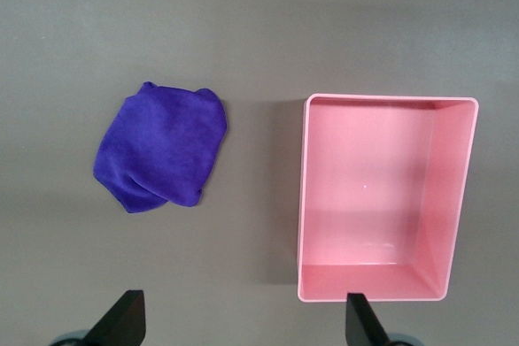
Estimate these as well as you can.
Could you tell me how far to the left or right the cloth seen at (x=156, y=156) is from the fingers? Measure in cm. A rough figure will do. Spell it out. Left seventeen centimetres
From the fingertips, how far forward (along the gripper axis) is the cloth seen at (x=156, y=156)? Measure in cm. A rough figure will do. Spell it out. Forty centimetres
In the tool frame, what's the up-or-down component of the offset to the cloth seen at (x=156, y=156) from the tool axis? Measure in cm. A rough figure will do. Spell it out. Up four centimetres
